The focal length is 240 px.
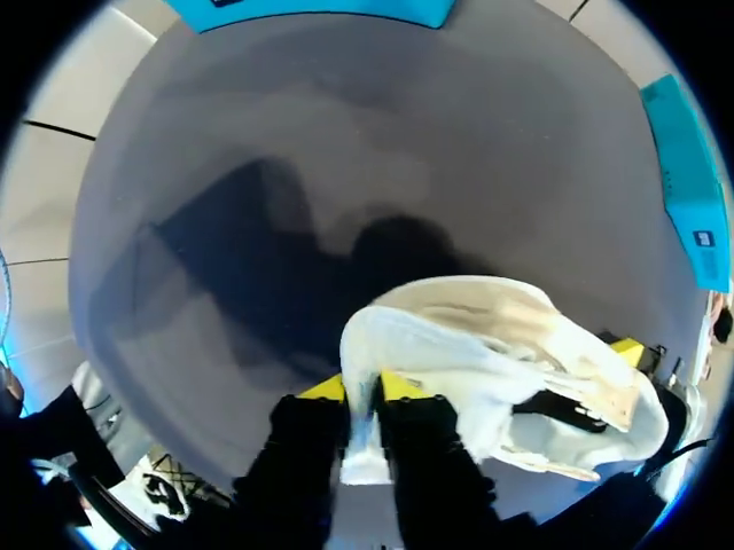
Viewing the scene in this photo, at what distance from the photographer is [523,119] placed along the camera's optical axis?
14.1 cm

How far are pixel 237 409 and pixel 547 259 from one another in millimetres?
300

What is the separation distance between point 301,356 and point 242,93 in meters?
0.244

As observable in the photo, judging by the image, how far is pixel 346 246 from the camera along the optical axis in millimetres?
162

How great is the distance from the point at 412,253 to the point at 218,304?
15.8 cm

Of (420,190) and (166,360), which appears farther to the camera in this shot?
(166,360)

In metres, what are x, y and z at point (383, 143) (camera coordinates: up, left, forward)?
(0.098, -0.013, 0.153)

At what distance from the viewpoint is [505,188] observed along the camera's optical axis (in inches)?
5.90

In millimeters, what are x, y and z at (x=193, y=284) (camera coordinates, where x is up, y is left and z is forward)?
(-3, 151, 174)

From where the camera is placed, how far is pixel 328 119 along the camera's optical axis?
154 mm

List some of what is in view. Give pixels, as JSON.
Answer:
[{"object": "tongue", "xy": [365, 430]}]

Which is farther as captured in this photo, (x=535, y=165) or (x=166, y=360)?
(x=166, y=360)

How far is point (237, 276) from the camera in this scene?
0.170 metres

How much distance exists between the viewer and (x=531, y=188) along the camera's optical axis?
0.485 feet

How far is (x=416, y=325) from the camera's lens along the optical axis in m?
0.112

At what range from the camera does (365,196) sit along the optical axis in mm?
158

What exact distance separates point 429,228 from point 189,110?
0.903 feet
